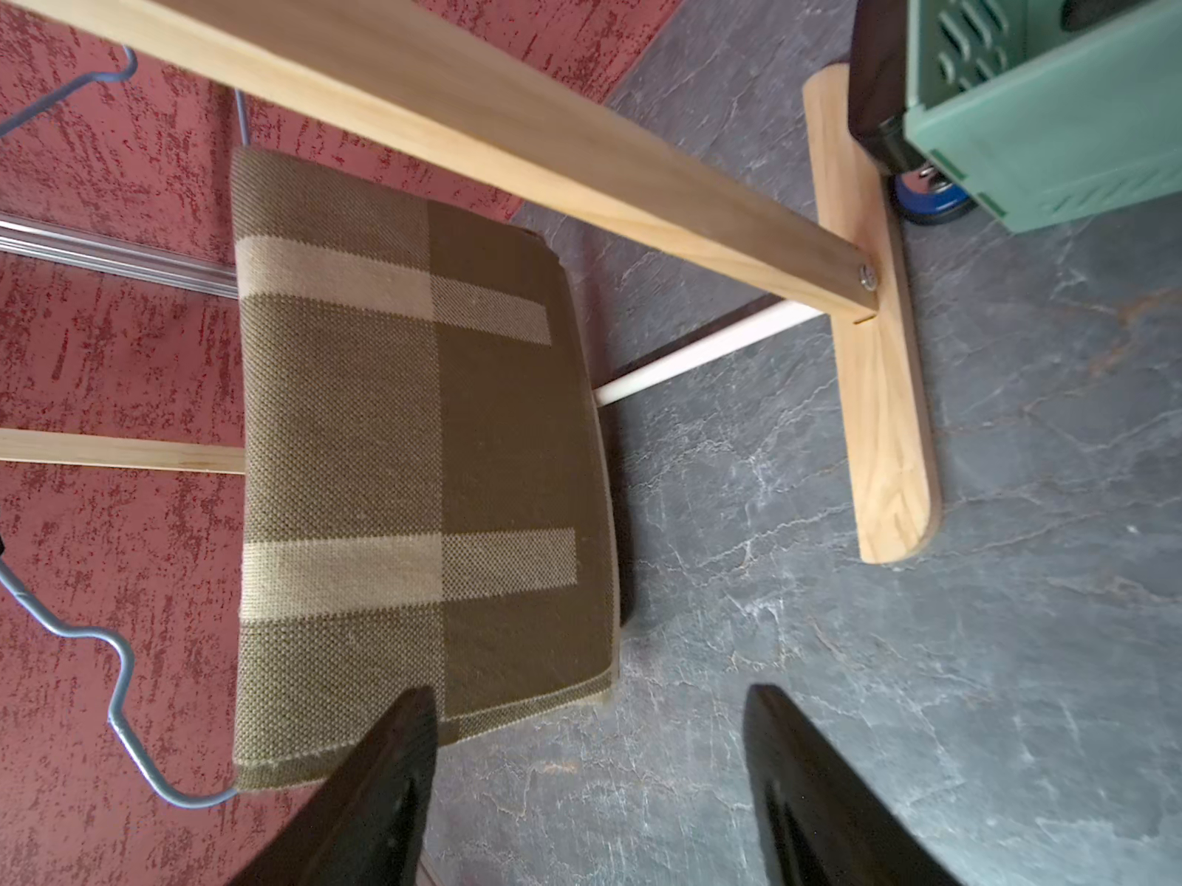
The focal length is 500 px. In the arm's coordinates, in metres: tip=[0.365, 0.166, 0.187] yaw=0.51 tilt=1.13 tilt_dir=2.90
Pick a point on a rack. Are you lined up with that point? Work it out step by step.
Rack: pixel (495, 148)
Going straight down, the gripper lands at: (978, 637)
Error right in the image ≈ -0.012 m
Error up in the image ≈ 0.116 m
Image right, in the arm's axes = (cos(yaw), sin(yaw)) = (cos(0.51), sin(0.51)) = (0.873, 0.488)
Image up, in the arm's axes = (-sin(yaw), cos(yaw)) = (-0.488, 0.873)
Move = error right * image right + error up * image up = -0.012 * (0.873, 0.488) + 0.116 * (-0.488, 0.873) = (-0.067, 0.095) m
Goal = tip + move = (0.365, 0.166) + (-0.067, 0.095) = (0.298, 0.261) m
Length of the move = sqrt((-0.067)^2 + 0.095^2) = 0.116 m
Lined up (within 0.02 m)? 0.116 >= 0.02, so no
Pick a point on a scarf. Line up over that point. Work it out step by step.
Scarf: pixel (419, 459)
Going straight down, the gripper lands at: (978, 637)
Error right in the image ≈ -0.165 m
Error up in the image ≈ 0.068 m
Image right, in the arm's axes = (cos(yaw), sin(yaw)) = (cos(0.51), sin(0.51)) = (0.873, 0.488)
Image up, in the arm's axes = (-sin(yaw), cos(yaw)) = (-0.488, 0.873)
Move = error right * image right + error up * image up = -0.165 * (0.873, 0.488) + 0.068 * (-0.488, 0.873) = (-0.177, -0.021) m
Goal = tip + move = (0.365, 0.166) + (-0.177, -0.021) = (0.188, 0.145) m
Length of the move = sqrt((-0.177)^2 + (-0.021)^2) = 0.178 m
Lined up to begin with (within 0.02 m)? 0.178 >= 0.02, so no
